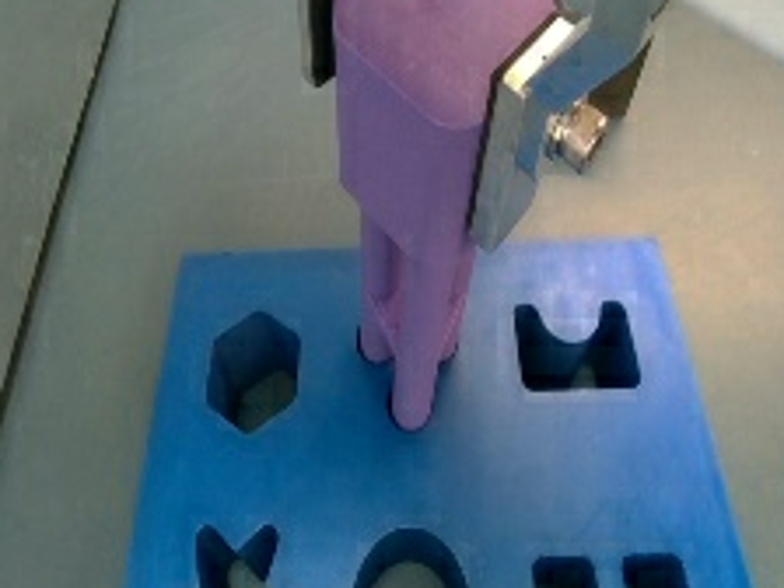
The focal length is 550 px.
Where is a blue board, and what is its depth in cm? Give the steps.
Position in the image: (607, 502)
Edges: (148, 462), (715, 462)
Size in pixels = 715 - 148 = 567 px
True size ≈ 22.6 cm
Distance from the camera = focal length · true size / size in pixels = 550 · 22.6 / 567 = 21.9 cm
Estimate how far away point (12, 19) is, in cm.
33.4
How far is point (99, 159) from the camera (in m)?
0.357
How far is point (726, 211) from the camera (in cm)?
32.5
